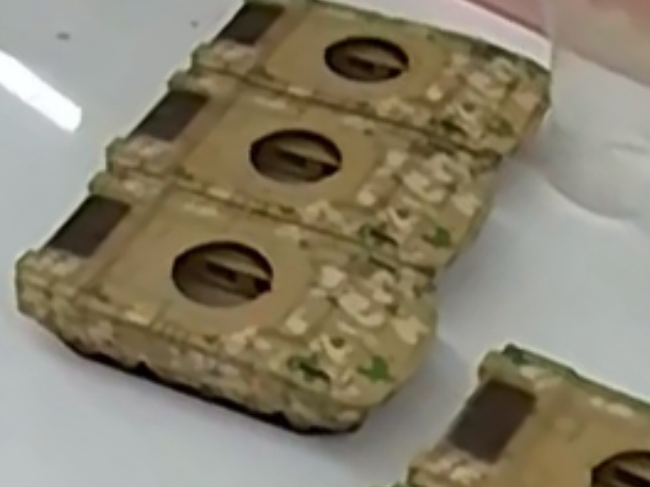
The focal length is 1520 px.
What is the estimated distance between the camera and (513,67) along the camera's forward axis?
447 millimetres

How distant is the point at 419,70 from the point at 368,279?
8.9 centimetres

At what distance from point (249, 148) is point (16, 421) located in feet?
0.324

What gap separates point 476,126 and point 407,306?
0.245 feet

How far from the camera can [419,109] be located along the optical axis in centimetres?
42.6

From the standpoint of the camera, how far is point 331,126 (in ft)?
1.374

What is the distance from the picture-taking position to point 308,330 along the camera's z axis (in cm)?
35.7

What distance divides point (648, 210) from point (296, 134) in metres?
0.101

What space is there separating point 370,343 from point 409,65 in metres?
0.112

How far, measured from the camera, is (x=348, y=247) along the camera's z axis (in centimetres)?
38.1

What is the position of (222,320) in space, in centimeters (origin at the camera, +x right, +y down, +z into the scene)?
(-2.4, 1.8, 35.6)

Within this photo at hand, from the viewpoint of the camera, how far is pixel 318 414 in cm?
34.9

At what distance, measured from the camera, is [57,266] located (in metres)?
0.368

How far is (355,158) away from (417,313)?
0.057m

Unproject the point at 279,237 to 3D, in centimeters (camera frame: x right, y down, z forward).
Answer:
(-1.1, -0.2, 38.2)

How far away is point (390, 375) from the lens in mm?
352

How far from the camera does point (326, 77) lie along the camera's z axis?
0.434 meters

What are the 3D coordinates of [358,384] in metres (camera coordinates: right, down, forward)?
(0.008, 0.032, 0.348)
